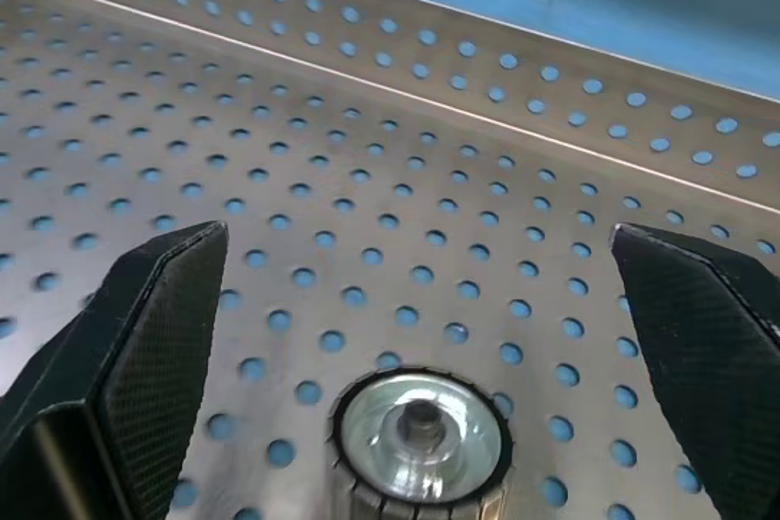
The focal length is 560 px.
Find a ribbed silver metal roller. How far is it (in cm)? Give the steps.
Pixel: (420, 446)
Endpoints: (327, 447), (514, 447)
Size in pixels = 514 − 327 = 187 px
Real size ≈ 3.5 cm
Depth = focal length × real size / size in pixels = 560 × 3.5 / 187 = 10.5 cm
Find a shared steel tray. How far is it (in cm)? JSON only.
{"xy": [420, 169], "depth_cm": 19.4}
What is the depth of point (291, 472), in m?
0.121
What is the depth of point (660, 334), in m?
0.086
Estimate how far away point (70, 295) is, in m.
0.145
